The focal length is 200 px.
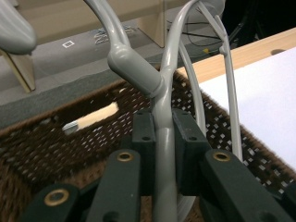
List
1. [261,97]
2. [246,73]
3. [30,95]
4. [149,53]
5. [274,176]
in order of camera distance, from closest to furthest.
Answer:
[274,176] < [261,97] < [246,73] < [30,95] < [149,53]

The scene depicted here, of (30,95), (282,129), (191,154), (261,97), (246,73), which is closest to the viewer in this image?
(191,154)

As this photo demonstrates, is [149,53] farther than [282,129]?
Yes

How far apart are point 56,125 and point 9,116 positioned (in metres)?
1.388

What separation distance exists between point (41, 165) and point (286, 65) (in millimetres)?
550

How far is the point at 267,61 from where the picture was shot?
19.37 inches

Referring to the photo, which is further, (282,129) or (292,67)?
(292,67)

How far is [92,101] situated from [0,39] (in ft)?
0.635

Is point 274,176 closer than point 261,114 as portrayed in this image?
Yes

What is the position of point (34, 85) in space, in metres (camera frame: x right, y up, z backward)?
(-0.909, 0.204, -1.584)

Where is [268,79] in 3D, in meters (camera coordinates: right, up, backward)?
(0.266, 0.070, -0.445)

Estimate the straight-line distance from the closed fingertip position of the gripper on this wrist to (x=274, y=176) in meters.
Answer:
0.142

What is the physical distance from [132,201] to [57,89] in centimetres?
166.7

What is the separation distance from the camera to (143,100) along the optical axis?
31.3 cm

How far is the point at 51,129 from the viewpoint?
0.259 m

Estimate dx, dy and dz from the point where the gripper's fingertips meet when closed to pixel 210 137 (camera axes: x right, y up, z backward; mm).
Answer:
(72, -26, -145)

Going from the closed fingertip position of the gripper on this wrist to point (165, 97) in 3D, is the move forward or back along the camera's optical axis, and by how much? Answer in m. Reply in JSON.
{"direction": "back", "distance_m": 0.025}

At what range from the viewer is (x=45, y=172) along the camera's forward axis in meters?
0.296

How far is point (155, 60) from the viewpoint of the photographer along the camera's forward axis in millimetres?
1732

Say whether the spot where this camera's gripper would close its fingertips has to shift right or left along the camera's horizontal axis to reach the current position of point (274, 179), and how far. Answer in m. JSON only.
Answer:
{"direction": "right", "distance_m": 0.110}

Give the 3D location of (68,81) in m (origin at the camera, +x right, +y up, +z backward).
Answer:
(-0.649, 0.244, -1.612)

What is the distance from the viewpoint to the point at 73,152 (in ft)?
0.994

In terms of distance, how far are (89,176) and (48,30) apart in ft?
4.369

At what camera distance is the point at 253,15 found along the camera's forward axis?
1355 millimetres

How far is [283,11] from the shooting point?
120.5cm

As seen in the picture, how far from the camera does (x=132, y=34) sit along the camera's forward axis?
2065 mm

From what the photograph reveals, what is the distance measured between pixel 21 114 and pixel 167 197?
5.158ft
